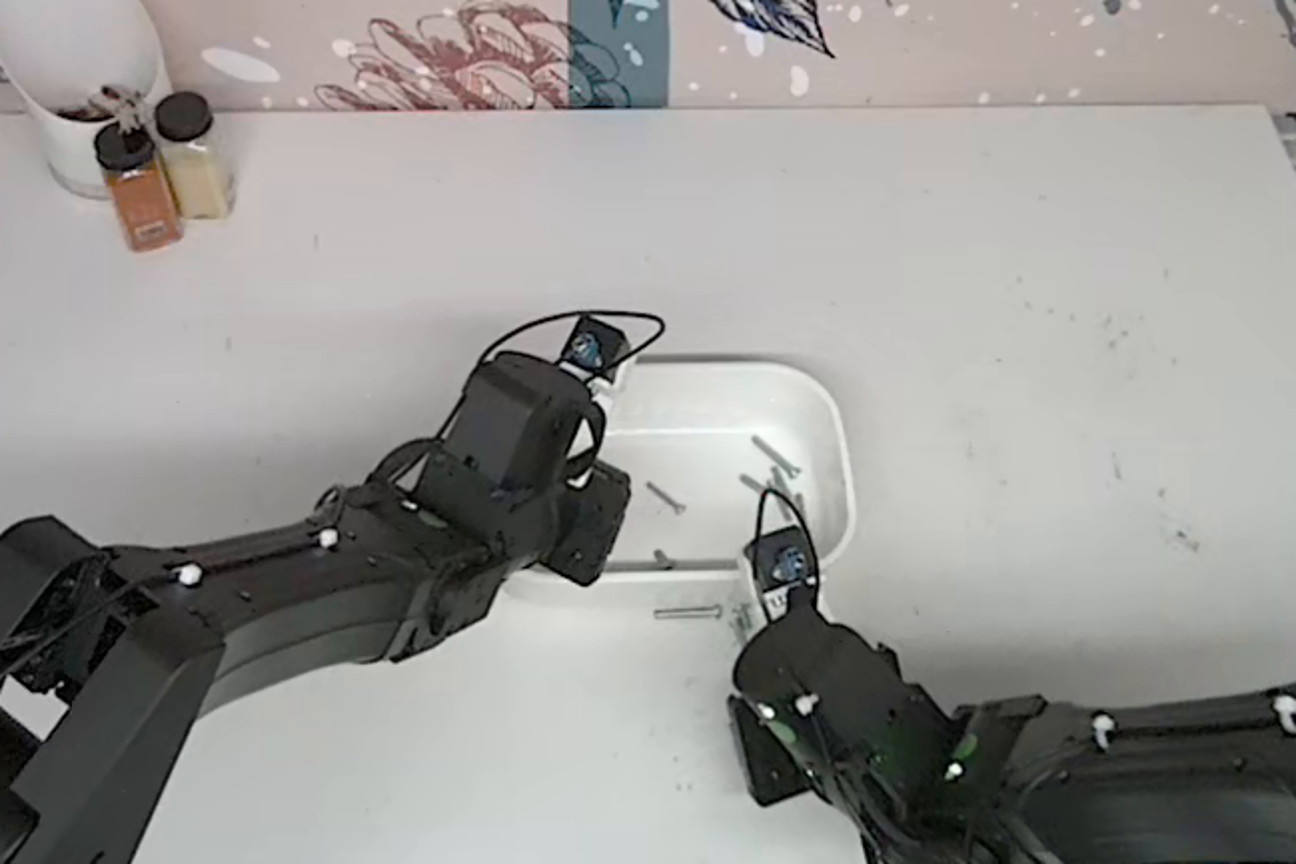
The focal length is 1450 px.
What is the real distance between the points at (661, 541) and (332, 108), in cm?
50.5
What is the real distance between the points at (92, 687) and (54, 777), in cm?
3.0
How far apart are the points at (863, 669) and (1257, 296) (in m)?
0.61
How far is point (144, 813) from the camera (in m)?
0.50
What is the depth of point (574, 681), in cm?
94.1
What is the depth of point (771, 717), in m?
0.71
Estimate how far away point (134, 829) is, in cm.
49.9
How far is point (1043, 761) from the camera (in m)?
0.62
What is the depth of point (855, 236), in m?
1.17
